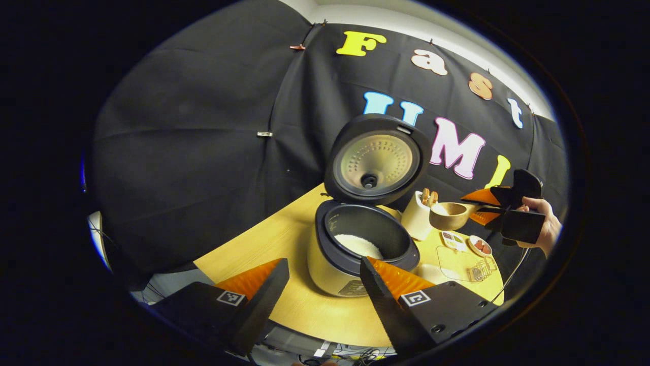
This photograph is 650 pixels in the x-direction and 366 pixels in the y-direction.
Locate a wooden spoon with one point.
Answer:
[449,214]

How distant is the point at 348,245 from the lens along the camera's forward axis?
404 millimetres

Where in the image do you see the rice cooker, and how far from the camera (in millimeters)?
(350,264), 234 millimeters

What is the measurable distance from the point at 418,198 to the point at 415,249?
37.5 centimetres

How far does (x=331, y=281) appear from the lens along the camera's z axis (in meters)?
0.238

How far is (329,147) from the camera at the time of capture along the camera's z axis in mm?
891

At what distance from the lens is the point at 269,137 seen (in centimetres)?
91.2

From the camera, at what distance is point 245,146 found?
0.781m

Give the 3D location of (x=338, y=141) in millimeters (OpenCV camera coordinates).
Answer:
(26, -98, 303)

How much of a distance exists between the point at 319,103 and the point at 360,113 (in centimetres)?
24.7

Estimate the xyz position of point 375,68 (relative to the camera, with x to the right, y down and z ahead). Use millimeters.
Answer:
(293, -793, 684)

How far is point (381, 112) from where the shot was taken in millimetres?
769

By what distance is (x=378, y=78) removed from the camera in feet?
2.305

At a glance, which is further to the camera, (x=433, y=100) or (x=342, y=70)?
(x=342, y=70)

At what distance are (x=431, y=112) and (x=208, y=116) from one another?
3.683 ft

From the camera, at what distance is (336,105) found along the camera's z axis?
81.8 centimetres

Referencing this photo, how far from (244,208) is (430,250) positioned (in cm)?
104.6

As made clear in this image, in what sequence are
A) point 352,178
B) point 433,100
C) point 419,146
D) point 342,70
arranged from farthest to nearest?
1. point 342,70
2. point 433,100
3. point 352,178
4. point 419,146

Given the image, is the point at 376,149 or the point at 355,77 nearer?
the point at 376,149
